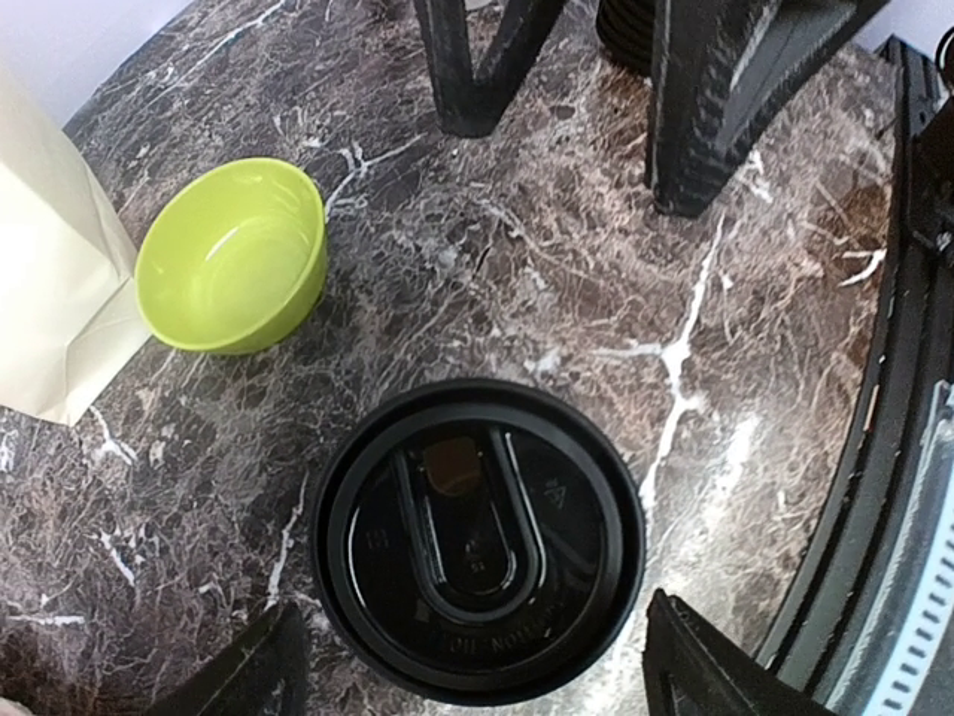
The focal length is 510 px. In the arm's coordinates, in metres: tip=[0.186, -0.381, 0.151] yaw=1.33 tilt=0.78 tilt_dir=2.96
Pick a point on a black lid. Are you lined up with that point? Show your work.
Black lid: at (479, 537)
Spot straight below the gripper: (480, 619)
Gap right in the picture ~ -0.001 m
Gap up in the picture ~ 0.019 m
Picture right, in the arm's axes = (cos(yaw), sin(yaw)) = (cos(1.33), sin(1.33)) = (0.238, 0.971)
Picture up, in the arm's axes = (-sin(yaw), cos(yaw)) = (-0.971, 0.238)
Move = gap right * picture right + gap up * picture up = -0.001 * (0.238, 0.971) + 0.019 * (-0.971, 0.238) = (-0.019, 0.004) m
Goal = tip + move = (0.186, -0.381) + (-0.019, 0.004) = (0.167, -0.377) m
Distance to move = sqrt((-0.019)**2 + 0.004**2) = 0.019 m
Lined up (within 0.02 m)? 0.019 < 0.02, so yes
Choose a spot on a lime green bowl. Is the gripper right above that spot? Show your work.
Lime green bowl: at (233, 257)
Spot straight below the gripper: (480, 619)
Gap right in the picture ~ -0.146 m
Gap up in the picture ~ 0.173 m
Picture right, in the arm's axes = (cos(yaw), sin(yaw)) = (cos(1.33), sin(1.33)) = (0.238, 0.971)
Picture up, in the arm's axes = (-sin(yaw), cos(yaw)) = (-0.971, 0.238)
Move = gap right * picture right + gap up * picture up = -0.146 * (0.238, 0.971) + 0.173 * (-0.971, 0.238) = (-0.203, -0.101) m
Goal = tip + move = (0.186, -0.381) + (-0.203, -0.101) = (-0.017, -0.482) m
Distance to move = sqrt((-0.203)**2 + (-0.101)**2) = 0.227 m
Lined up (within 0.02 m)? 0.227 >= 0.02, so no
